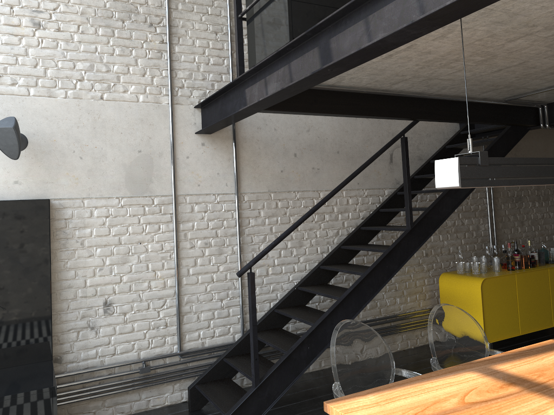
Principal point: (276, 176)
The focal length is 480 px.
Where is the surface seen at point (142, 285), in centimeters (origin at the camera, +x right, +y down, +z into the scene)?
(-109, 89, 390)

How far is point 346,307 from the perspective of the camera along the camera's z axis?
3.70m

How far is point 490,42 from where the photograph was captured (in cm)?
279

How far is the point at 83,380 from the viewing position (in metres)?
3.62

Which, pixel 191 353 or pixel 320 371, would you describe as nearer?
pixel 191 353

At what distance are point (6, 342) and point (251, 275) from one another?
1.78 m

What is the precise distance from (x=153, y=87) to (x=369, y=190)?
241 cm

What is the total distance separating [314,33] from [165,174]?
6.70ft

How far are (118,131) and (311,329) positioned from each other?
2185 millimetres

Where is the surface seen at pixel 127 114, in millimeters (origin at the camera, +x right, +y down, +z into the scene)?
(-1228, -508, 3946)

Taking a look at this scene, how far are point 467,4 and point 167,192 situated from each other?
2956mm

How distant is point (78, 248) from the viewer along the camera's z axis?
370cm

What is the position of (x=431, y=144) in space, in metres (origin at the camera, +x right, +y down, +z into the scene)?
(1.77, -0.37, 5.49)

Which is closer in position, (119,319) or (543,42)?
(543,42)

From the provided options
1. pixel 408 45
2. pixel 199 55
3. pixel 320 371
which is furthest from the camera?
pixel 320 371

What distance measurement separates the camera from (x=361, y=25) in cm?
220

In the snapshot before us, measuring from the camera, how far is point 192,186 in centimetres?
415

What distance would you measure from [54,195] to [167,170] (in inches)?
35.0

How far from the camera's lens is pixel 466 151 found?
18.8 feet

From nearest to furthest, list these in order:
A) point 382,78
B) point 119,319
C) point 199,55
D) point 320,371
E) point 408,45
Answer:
point 408,45 → point 382,78 → point 119,319 → point 199,55 → point 320,371

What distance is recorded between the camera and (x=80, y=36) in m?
3.83

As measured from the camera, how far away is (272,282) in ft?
14.5
